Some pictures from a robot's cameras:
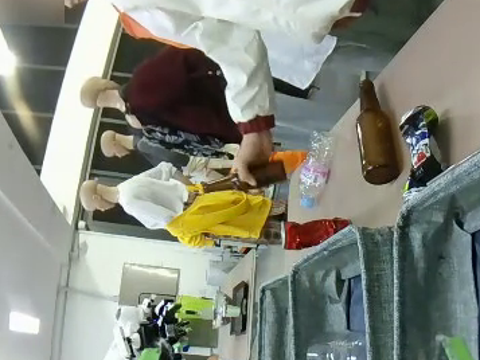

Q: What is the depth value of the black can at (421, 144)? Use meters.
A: Close to 0.56 meters.
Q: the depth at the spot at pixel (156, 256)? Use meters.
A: It's 5.65 meters away.
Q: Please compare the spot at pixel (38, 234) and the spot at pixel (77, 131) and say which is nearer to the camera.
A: Pretty sure it's the spot at pixel (38, 234).
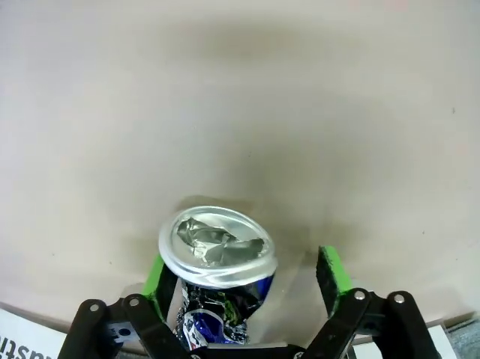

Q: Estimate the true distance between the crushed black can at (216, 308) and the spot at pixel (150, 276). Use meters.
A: ~0.04 meters
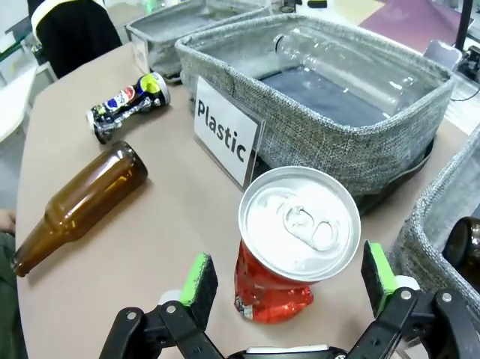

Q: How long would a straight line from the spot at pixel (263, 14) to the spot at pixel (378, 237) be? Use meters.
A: Looks like 0.40 meters.
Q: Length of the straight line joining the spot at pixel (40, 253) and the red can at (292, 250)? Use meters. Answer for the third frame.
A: About 0.27 meters apart.
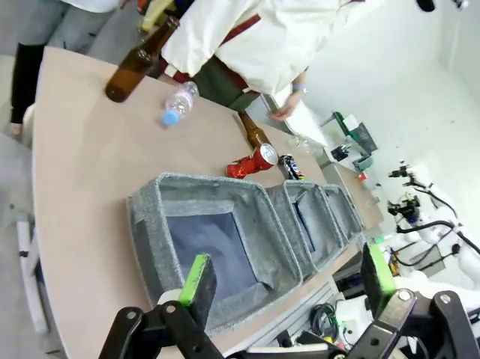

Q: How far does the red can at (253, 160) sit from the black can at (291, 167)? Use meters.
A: It's about 0.34 meters.
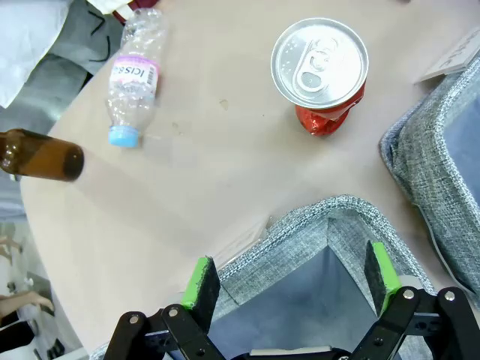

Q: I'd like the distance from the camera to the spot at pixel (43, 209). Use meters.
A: That's 0.34 meters.
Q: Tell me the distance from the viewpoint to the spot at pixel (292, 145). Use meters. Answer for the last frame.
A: That's 0.25 meters.
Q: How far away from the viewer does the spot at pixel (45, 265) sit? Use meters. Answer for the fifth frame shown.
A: Depth: 0.34 meters.
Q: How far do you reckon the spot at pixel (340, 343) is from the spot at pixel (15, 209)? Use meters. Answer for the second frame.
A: Around 0.21 meters, point to point.
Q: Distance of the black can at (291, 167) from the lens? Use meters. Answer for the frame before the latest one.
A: Around 0.90 meters.
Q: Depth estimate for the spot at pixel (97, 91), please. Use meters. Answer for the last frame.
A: Close to 0.33 meters.
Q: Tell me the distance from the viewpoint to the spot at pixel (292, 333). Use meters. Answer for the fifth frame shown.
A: Roughly 0.22 meters from the viewpoint.
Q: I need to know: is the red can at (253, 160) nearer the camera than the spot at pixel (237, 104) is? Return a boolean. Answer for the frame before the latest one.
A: True
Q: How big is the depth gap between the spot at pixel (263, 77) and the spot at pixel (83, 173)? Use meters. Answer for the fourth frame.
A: 0.43 meters more distance.
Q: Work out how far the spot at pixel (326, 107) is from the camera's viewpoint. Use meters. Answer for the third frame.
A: Estimated at 0.33 meters.
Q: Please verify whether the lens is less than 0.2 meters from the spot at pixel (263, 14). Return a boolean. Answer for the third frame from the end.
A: False
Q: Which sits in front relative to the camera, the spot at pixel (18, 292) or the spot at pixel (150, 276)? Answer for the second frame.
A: Should be the spot at pixel (150, 276).
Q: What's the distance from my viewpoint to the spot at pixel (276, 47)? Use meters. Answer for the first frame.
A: Somewhere near 1.43 meters.
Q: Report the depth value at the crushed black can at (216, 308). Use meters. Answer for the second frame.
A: I'd say 0.12 meters.
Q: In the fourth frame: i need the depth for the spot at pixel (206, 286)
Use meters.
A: Looks like 0.13 meters.
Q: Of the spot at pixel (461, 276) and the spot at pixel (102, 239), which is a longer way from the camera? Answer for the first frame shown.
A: The more distant is the spot at pixel (102, 239).
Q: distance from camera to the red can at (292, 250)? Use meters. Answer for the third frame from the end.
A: That's 0.10 meters.
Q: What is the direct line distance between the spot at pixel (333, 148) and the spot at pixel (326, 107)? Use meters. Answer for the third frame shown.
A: Around 0.19 meters, point to point.
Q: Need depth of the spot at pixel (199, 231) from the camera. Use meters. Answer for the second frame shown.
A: Depth: 0.13 meters.
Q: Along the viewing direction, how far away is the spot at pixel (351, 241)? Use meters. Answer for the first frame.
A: I'd say 0.63 meters.
